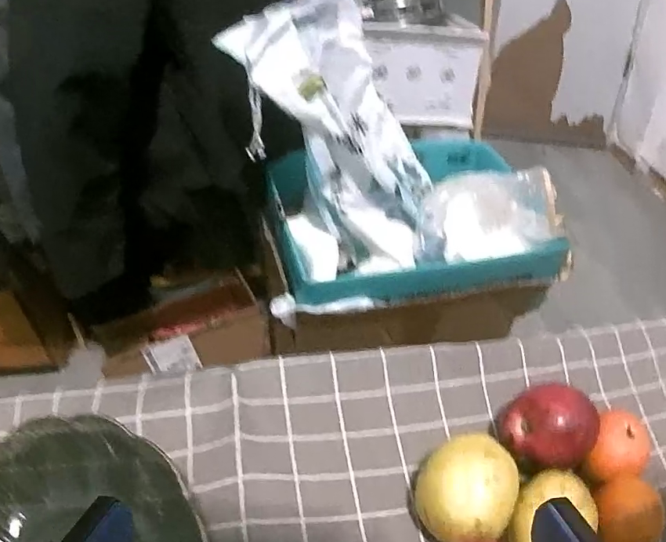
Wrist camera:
- whats closer to the camera pixel (495,394) or pixel (532,492)
Answer in a sentence.
- Depth-wise, of pixel (495,394) and pixel (532,492), the nearer is pixel (532,492).
- Between pixel (461,525) and pixel (81,121), what's closest to the camera? Answer in a sentence.
- Out of pixel (461,525) and pixel (81,121), closest to the camera is pixel (461,525).
- Are the camera and pixel (268,129) separated by more than 150 cm?
- no
- Determine whether pixel (589,378) is positioned farther from the camera than pixel (415,310).
- no
- Using depth, how far is pixel (268,129) from pixel (81,121)? Answer in a sentence.
- Pixel (268,129) and pixel (81,121) sit about 24.8 cm from each other.
